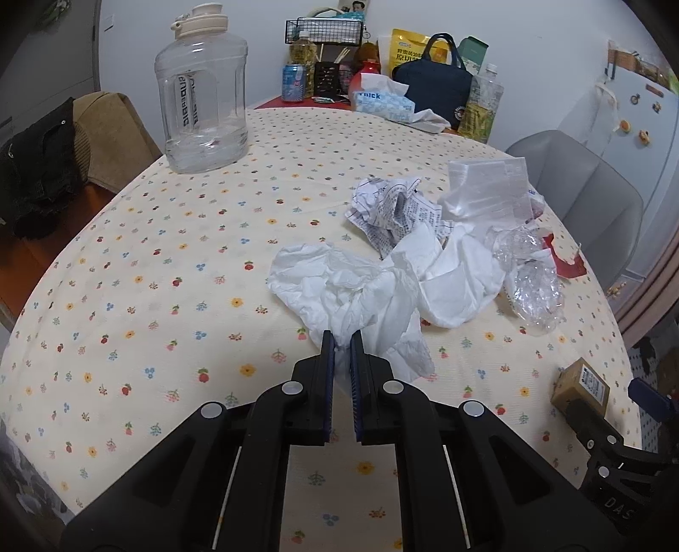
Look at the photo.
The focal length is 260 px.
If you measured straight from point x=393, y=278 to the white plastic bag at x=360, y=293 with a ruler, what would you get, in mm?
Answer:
17 mm
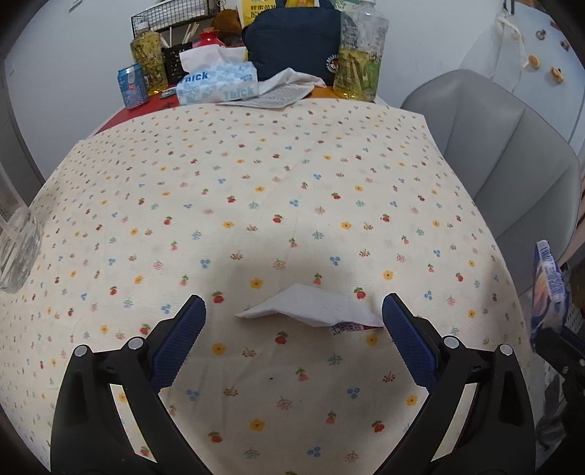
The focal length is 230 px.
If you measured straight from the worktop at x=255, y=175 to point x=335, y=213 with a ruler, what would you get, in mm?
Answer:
81 mm
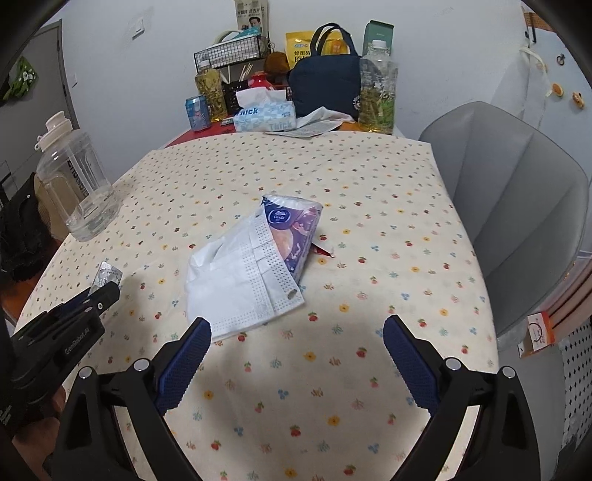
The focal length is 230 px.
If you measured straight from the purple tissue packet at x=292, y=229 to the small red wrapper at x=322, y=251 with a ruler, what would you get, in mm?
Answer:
48 mm
